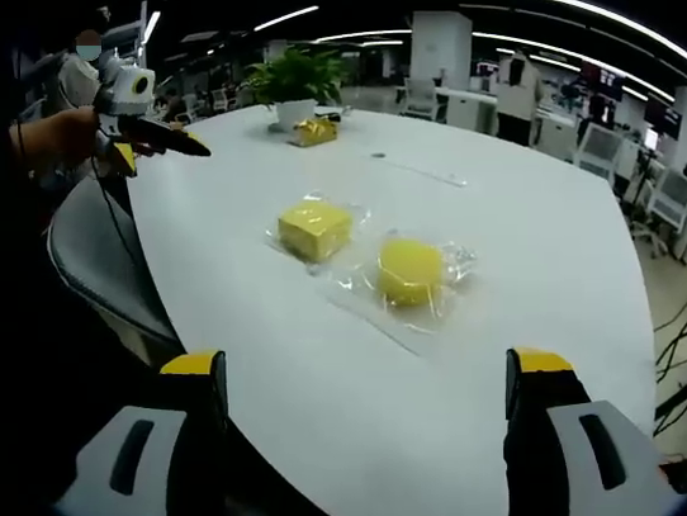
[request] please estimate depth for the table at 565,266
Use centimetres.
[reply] 31.3
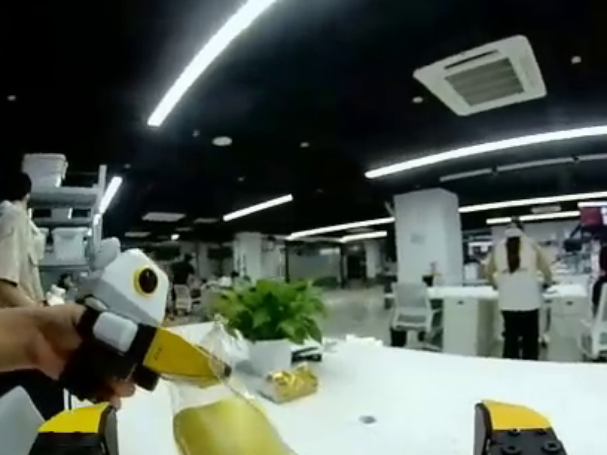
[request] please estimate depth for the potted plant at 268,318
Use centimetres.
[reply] 90.9
